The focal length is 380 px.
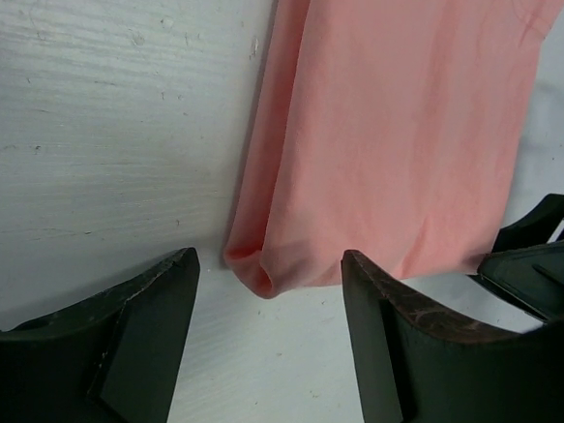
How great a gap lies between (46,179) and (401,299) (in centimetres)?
10.7

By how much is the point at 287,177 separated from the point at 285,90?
0.036 m

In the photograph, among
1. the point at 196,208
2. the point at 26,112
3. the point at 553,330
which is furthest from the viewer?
the point at 196,208

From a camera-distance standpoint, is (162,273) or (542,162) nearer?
(162,273)

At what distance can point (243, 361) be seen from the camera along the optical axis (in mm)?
189

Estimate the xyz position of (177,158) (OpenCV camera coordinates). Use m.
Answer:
(-0.038, -0.019, 0.138)

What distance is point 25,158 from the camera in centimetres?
10.9

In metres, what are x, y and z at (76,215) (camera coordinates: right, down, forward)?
(-0.066, 0.001, 0.122)

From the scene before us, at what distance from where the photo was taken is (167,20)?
0.124 metres

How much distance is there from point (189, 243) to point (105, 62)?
70mm

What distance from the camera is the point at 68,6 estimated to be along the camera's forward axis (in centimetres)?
10.6

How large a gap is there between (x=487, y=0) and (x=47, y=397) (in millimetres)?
267

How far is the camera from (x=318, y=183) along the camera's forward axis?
0.514 ft

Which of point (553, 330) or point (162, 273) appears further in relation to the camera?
point (162, 273)

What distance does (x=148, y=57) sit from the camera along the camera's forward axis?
123mm

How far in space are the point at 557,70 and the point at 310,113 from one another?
33.5 cm

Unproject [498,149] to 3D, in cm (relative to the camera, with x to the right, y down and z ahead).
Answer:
(15.3, -4.4, 26.7)

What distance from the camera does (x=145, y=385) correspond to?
97 millimetres

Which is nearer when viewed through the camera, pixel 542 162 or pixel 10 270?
pixel 10 270

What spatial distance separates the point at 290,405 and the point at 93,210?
16.7 cm

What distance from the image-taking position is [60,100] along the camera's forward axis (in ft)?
0.362

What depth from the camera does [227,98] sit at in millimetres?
145

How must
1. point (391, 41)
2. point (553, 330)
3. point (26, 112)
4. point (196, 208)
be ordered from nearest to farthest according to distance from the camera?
point (553, 330) < point (26, 112) < point (196, 208) < point (391, 41)
